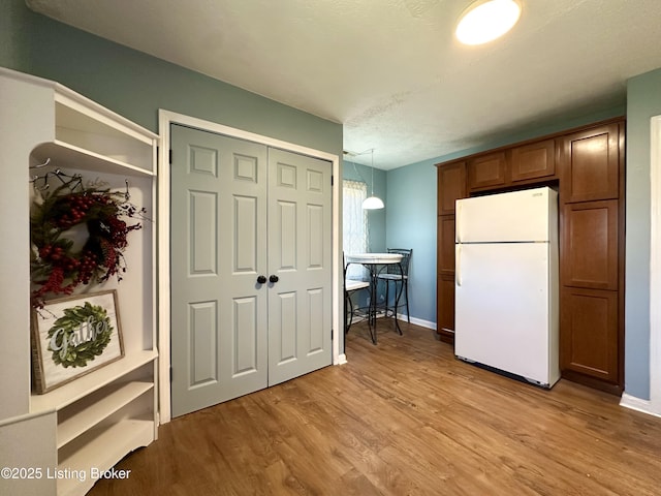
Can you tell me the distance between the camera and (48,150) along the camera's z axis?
118 cm

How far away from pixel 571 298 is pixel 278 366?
2626 millimetres

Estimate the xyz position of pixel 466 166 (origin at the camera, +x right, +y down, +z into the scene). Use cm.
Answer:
(155, -92, 301)

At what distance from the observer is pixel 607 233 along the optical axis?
212 centimetres

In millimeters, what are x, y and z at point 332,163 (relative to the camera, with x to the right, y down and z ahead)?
(15, -840, 2635)

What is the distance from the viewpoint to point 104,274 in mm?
1529

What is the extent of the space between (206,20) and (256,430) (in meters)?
2.47

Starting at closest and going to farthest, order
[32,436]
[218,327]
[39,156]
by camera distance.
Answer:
[32,436], [39,156], [218,327]

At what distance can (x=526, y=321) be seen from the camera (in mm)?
2326

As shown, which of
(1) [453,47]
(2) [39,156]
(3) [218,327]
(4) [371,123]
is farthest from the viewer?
(4) [371,123]

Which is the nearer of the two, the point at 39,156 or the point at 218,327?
the point at 39,156

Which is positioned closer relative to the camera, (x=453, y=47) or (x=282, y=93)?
(x=453, y=47)

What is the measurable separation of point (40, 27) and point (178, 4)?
0.79 meters

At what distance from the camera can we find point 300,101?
229 cm

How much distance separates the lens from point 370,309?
11.7 feet

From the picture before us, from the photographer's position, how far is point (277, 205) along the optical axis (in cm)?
226

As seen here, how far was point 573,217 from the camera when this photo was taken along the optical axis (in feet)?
7.50

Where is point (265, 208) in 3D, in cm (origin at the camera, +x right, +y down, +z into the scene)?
(-54, -33, 220)

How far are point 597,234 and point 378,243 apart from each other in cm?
276

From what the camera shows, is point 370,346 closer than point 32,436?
No

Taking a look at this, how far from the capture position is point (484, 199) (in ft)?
8.50

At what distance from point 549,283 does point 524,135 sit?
1800 mm

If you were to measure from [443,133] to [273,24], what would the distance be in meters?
2.29
